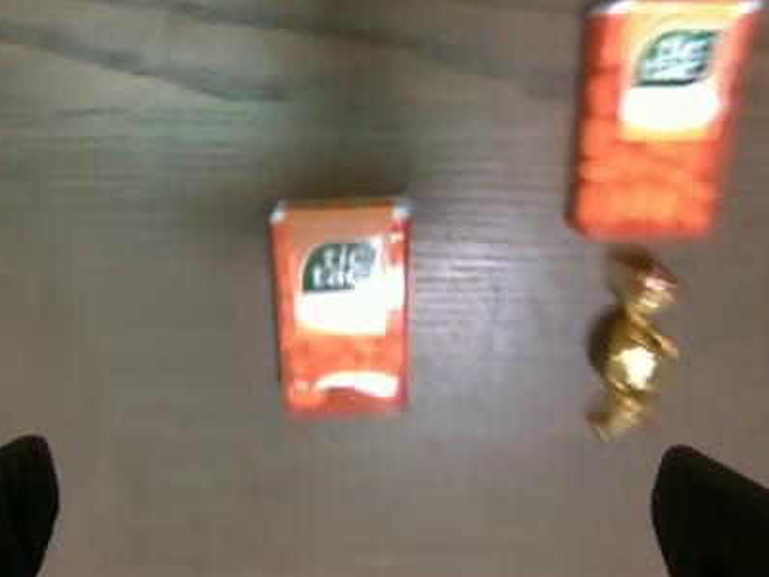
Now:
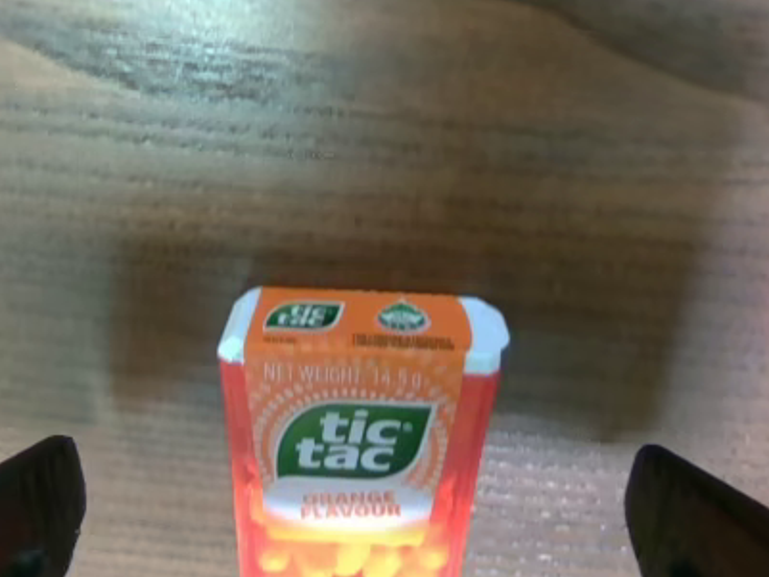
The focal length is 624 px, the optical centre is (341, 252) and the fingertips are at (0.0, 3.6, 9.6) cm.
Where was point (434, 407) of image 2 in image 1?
[380, 239]
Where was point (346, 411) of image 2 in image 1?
[336, 246]
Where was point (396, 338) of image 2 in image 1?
[357, 207]
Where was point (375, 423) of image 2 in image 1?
[351, 253]
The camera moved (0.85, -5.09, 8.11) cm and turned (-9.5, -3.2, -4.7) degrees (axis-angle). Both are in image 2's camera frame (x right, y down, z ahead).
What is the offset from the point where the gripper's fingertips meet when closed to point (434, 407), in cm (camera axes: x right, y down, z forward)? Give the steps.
Same point in image 1: (380, 239)
Lens distortion: small
Corrected for the turn = (380, 239) rotated by (9.5, 3.2, 4.7) degrees = (421, 139)
Parallax in y = 139 - 407 = -268 px
Pixels from centre = 139 - 252 = -113 px
Depth = (focal length * move down - pixels from centre * move ahead) / parallax = (624 * (-5.09) - (-113) * 8.11) / (-268) = (-3176.16 - (-916.43)) / (-268) = -2259.73 / (-268) = 8.4 cm
Right of the camera = (x - centre x) * depth / focal length = (434 - 341) * 8.4 / 624 = 1.3 cm
Down from the camera = (y - centre y) * depth / focal length = (407 - 252) * 8.4 / 624 = 2.1 cm
Offset = (right, down, depth) - fingertips = (1.3, 2.1, 8.4) - (0.0, 3.6, 9.6) = (1.3, -1.5, -1.2) cm
If I closed now, would that point be between the fingertips? no
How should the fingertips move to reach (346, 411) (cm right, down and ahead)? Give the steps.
Same point in image 1: (336, 246)
Lens distortion: small
Corrected for the turn = (336, 246) rotated by (9.5, 3.2, 4.7) degrees = (376, 142)
Parallax in y = 142 - 411 = -269 px
Pixels from centre = 142 - 252 = -110 px
Depth = (focal length * move down - pixels from centre * move ahead) / parallax = (624 * (-5.09) - (-110) * 8.11) / (-269) = (-3176.16 - (-892.1)) / (-269) = -2284.06 / (-269) = 8.5 cm
Right of the camera = (x - centre x) * depth / focal length = (346 - 341) * 8.5 / 624 = 0.1 cm
Down from the camera = (y - centre y) * depth / focal length = (411 - 252) * 8.5 / 624 = 2.2 cm
Offset = (right, down, depth) - fingertips = (0.1, 2.2, 8.5) - (0.0, 3.6, 9.6) = (0.1, -1.4, -1.1) cm
If I closed now, would that point be between the fingertips? maybe
